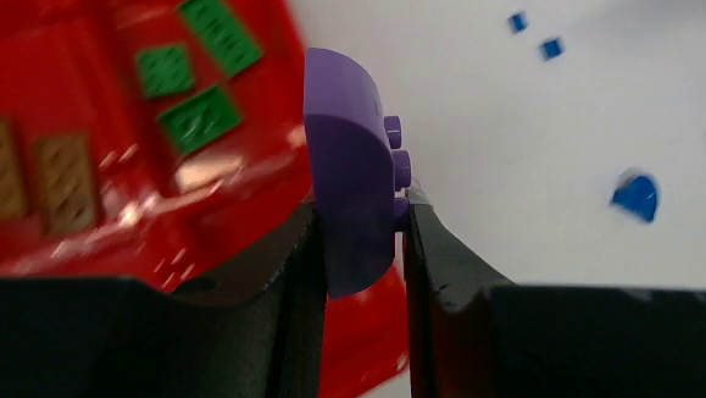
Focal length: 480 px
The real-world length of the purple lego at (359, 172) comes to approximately 0.063 m.
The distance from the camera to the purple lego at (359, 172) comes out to 0.114 m.
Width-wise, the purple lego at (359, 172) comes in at 0.025 m.
